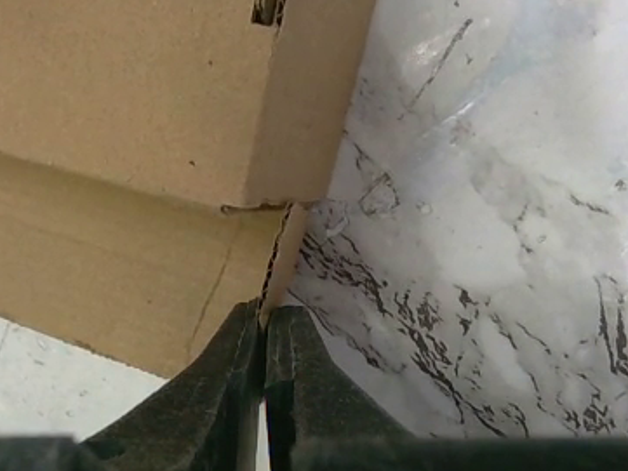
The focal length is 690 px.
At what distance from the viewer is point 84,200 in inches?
6.19

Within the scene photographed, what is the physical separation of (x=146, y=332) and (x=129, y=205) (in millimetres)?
30

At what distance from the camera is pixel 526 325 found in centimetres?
15.1

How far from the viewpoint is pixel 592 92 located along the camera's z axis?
14.3 centimetres

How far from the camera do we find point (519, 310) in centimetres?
15.1

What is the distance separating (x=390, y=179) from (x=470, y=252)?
0.02m

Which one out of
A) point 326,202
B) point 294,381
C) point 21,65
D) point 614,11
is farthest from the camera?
point 326,202

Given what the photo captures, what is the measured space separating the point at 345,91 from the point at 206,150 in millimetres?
44

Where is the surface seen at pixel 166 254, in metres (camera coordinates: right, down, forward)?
(-0.033, 0.004, 0.154)

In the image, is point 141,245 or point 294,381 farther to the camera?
point 141,245

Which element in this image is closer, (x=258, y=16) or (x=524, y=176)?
(x=258, y=16)

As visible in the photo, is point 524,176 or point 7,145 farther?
point 524,176

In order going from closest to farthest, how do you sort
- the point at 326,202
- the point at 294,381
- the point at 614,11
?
the point at 294,381 < the point at 614,11 < the point at 326,202

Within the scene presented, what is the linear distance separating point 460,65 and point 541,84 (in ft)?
0.06

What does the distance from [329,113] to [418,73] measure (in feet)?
0.09

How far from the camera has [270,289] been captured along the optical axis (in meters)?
0.14

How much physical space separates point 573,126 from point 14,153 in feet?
0.37

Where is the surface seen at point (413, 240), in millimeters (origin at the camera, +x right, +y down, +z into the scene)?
(22, 1, 157)

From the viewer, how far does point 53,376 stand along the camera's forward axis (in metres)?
0.19

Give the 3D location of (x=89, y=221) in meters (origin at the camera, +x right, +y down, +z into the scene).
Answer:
(-0.052, -0.003, 0.157)

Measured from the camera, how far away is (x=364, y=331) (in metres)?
0.16

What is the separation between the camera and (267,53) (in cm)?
11.0

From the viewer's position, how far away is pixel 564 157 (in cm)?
14.6
